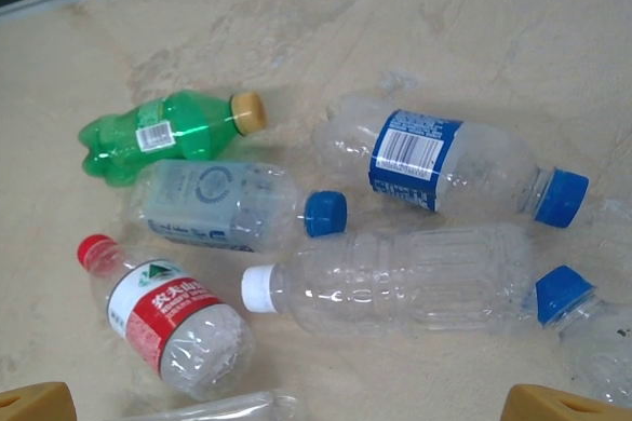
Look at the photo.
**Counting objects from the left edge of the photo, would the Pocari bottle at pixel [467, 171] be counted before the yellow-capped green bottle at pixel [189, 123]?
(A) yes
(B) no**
B

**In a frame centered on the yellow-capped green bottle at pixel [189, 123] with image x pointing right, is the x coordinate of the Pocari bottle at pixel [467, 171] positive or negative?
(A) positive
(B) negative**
A

